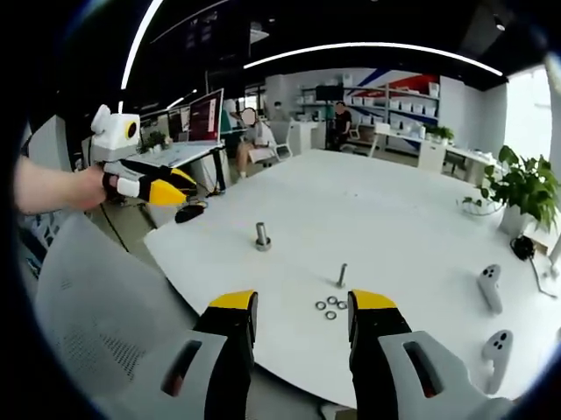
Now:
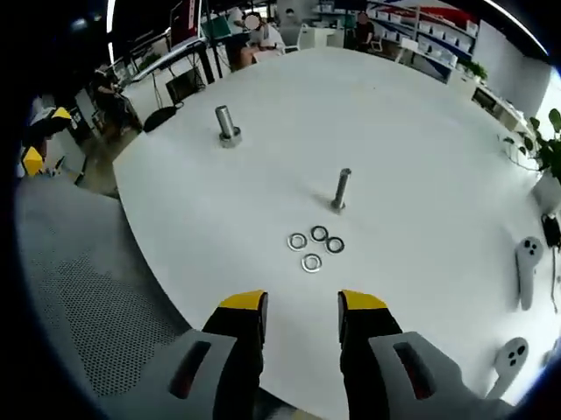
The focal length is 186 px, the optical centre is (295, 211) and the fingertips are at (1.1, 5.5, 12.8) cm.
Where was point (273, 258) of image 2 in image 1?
[307, 316]
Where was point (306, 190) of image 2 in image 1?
[319, 276]
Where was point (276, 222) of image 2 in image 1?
[302, 297]
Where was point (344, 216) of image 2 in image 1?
[345, 289]
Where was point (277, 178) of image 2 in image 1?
[301, 271]
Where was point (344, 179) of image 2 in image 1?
[343, 270]
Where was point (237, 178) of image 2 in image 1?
[274, 272]
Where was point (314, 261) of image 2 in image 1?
[332, 314]
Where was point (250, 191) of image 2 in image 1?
[284, 280]
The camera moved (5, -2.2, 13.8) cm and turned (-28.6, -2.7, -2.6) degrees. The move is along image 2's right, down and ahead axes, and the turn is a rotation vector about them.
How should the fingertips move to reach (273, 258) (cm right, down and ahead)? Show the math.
Match in image 1: (307, 316)
Lens distortion: too large to triangulate
Estimated depth ≈ 17.5 cm
Right of the camera ≈ -2.0 cm
Down from the camera ≈ 4.6 cm
Offset = (right, down, depth) − fingertips = (-2.0, 4.6, 17.5) − (1.1, 5.5, 12.8) = (-3.1, -0.9, 4.7) cm
Between the fingers? no
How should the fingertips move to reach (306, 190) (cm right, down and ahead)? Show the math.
Match in image 1: (319, 276)
Lens distortion: too large to triangulate
Estimated depth ≈ 21.3 cm
Right of the camera = (x − centre x) × depth / focal length = (306 − 295) × 21.3 / 186 = 1.3 cm
Down from the camera = (y − centre y) × depth / focal length = (190 − 211) × 21.3 / 186 = -2.4 cm
Offset = (right, down, depth) − fingertips = (1.3, -2.4, 21.3) − (1.1, 5.5, 12.8) = (0.2, -7.9, 8.5) cm
Between the fingers? no
